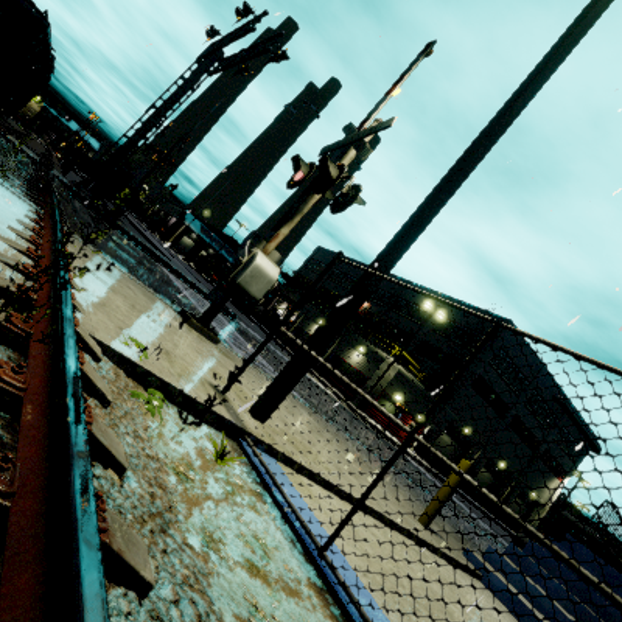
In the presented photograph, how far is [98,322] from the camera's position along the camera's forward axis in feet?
14.9

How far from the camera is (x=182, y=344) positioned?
6.65 m

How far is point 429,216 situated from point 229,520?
410cm

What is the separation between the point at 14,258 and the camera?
430 cm

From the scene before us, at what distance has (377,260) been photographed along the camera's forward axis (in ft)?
19.0

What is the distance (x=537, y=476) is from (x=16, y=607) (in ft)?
198

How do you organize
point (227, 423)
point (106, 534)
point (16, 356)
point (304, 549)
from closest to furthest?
point (106, 534), point (16, 356), point (304, 549), point (227, 423)

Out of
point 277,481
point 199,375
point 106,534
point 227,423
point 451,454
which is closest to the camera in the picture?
point 106,534

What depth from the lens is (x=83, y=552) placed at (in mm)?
1233

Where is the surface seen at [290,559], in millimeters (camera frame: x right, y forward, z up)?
(-111, 3188, -1575)

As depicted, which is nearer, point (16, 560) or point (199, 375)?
point (16, 560)

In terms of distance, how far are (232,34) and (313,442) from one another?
18.2m

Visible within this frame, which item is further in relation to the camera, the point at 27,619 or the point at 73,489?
the point at 73,489

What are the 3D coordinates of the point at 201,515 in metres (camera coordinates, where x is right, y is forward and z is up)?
(-0.59, 2.88, -1.15)

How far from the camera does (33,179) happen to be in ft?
43.3

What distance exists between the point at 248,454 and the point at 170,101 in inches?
884

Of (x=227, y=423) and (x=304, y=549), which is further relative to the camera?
(x=227, y=423)

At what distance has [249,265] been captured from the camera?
866 centimetres

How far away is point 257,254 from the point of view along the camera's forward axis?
8761 millimetres

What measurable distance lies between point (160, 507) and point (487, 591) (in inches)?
250

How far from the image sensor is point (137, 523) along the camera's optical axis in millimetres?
2219

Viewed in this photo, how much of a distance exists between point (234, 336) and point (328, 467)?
12.0m

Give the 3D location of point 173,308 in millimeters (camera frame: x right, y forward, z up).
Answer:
(-2400, 9361, 43)
